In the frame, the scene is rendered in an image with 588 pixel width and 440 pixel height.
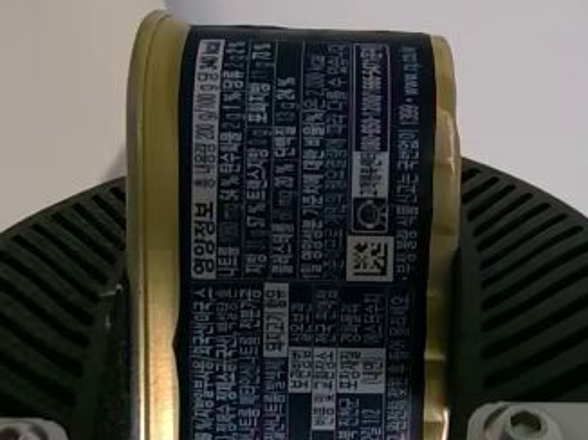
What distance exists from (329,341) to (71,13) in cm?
61.0

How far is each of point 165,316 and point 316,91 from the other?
0.04m

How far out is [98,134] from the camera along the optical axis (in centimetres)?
77.0

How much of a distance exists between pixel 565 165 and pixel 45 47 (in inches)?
21.85

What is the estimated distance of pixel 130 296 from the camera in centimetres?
10.2

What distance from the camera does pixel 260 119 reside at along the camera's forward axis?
98 millimetres

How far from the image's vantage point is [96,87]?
28.61 inches

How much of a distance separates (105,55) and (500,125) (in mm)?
428

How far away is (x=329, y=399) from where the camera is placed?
0.10 metres

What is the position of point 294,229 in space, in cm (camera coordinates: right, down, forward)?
(0.0, 0.1, 10.0)

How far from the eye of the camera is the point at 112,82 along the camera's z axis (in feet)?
2.48

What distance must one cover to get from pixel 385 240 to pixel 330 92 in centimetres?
2.2

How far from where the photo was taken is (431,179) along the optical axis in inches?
3.89

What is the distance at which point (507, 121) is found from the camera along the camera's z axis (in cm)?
75.5

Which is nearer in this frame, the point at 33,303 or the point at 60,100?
the point at 33,303

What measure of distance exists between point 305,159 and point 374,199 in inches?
0.44

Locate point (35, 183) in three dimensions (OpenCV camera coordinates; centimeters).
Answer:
(-24.8, -3.7, 69.6)

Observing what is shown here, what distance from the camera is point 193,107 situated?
0.321 ft

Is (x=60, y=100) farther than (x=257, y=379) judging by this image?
Yes

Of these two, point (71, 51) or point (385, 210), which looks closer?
point (385, 210)

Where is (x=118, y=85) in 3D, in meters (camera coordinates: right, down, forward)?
(-0.190, -0.147, 0.767)
